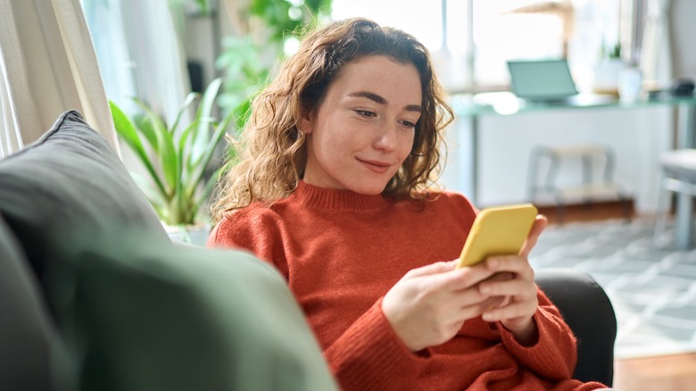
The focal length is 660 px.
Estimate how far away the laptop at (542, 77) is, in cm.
341.8
